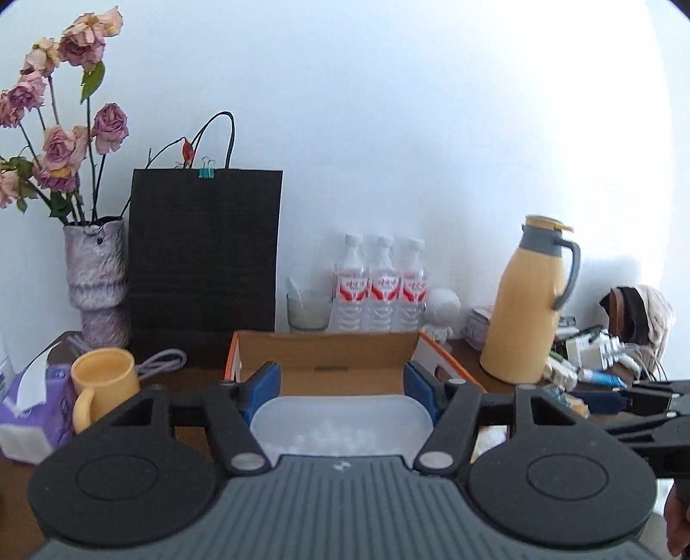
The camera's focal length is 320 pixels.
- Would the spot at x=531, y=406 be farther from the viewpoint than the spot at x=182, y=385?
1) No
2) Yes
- 1
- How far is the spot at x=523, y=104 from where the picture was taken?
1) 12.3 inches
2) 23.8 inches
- 2
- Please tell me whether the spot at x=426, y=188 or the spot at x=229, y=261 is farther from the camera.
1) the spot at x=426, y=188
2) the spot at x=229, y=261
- 1
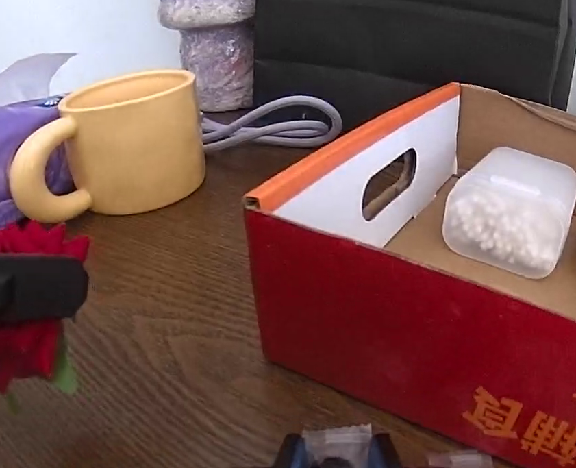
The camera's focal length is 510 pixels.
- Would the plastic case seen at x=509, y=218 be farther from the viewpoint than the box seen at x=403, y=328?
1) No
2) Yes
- 2
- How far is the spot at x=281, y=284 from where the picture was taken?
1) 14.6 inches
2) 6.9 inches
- 2
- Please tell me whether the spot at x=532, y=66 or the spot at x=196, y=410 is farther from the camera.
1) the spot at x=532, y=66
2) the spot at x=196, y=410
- 1
